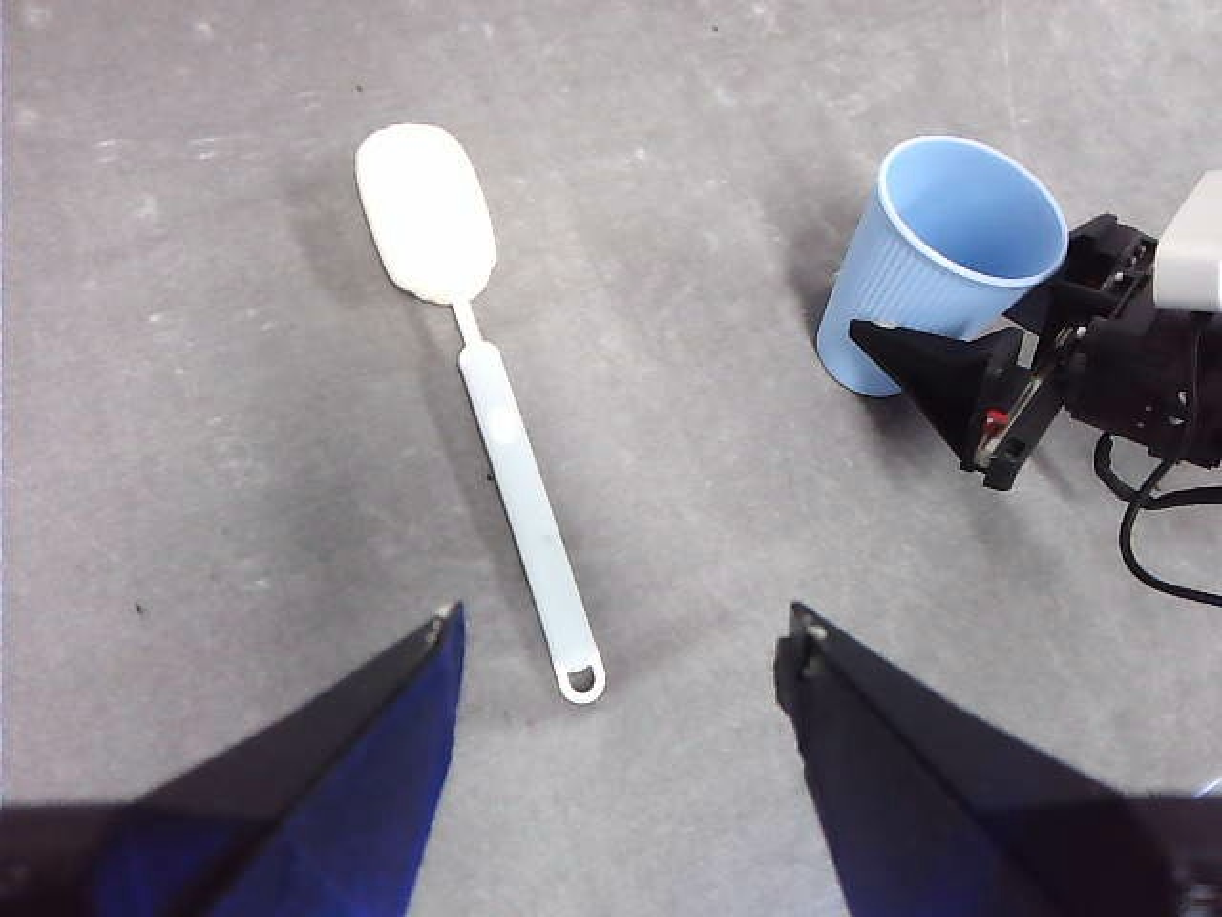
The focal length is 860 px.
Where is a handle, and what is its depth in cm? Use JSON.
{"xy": [537, 533], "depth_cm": 37.1}
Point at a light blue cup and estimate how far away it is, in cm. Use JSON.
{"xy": [961, 230], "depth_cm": 40.9}
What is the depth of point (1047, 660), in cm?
40.2
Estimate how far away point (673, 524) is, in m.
0.396
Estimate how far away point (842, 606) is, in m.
0.394
